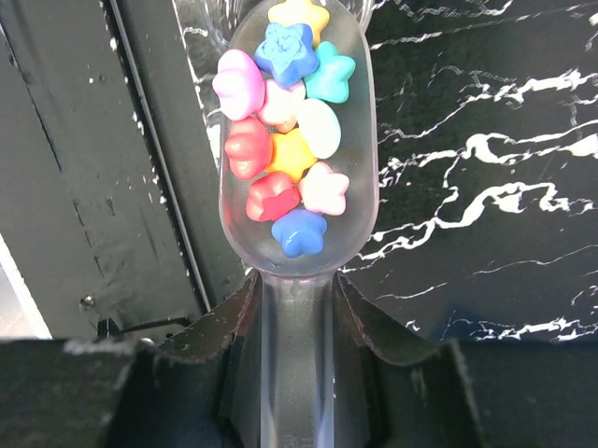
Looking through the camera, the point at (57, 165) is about 0.241 meters away.
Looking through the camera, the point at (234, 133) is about 0.134 meters away.
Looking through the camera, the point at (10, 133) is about 0.233 meters away.
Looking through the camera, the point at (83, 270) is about 0.264 meters away.
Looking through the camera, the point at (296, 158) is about 0.144 meters away.
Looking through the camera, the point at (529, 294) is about 0.289 meters away.
